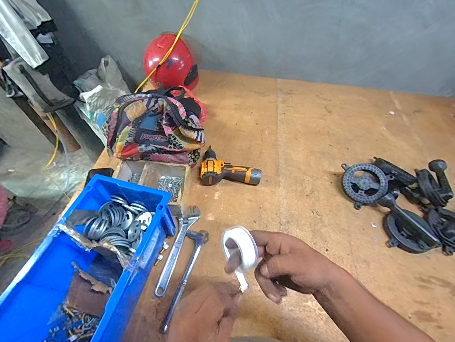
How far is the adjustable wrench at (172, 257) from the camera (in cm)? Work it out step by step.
Edges: (177, 205), (160, 297)
Physical size across the view ~ 26.8 cm
Size in the image = sqrt((177 - 160)**2 + (297 - 205)**2) = 94 px
Focal length ~ 200 px
Distance from the camera = focal length * physical size / size in the image = 200 * 26.8 / 94 = 57.0 cm
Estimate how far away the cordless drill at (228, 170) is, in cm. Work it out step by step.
Edges: (202, 157), (258, 184)
Physical size across the view ~ 22.5 cm
Size in the image = sqrt((258 - 202)**2 + (184 - 157)**2) = 62 px
Distance from the camera = focal length * physical size / size in the image = 200 * 22.5 / 62 = 72.6 cm
